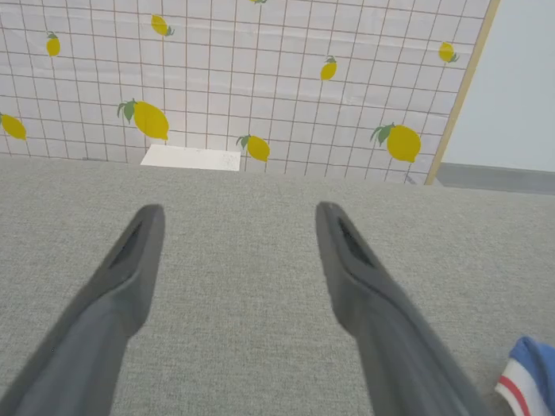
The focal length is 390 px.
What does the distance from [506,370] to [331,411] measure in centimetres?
9.5

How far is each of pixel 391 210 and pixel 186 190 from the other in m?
0.192

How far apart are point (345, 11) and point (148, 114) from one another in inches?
18.70

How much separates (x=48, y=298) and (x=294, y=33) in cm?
71.2

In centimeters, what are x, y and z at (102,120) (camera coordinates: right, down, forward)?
(-41.0, -20.8, 85.4)

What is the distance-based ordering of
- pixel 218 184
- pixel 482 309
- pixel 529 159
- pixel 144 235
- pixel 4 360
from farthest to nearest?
pixel 529 159, pixel 218 184, pixel 482 309, pixel 4 360, pixel 144 235

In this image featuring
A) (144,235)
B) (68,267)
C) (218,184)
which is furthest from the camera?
(218,184)

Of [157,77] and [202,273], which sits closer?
[202,273]

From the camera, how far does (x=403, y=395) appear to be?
2.59 inches

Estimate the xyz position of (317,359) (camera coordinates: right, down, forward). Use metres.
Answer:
(0.021, 0.084, 0.224)

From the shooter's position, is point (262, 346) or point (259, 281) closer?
point (262, 346)

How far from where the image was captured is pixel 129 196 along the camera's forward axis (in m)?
0.339

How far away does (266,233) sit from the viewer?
0.314 m

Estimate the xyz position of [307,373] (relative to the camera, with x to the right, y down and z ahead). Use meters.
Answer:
(0.016, 0.089, 0.216)

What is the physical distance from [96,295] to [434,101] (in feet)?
3.040

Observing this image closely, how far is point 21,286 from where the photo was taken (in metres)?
0.233

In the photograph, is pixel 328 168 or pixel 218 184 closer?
pixel 218 184

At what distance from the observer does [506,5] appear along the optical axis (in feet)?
3.102

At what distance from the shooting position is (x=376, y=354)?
75mm

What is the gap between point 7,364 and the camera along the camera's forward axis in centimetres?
19.0

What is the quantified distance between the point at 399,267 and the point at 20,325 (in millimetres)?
258

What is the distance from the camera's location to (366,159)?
0.954 metres

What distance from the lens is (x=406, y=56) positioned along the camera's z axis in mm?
823
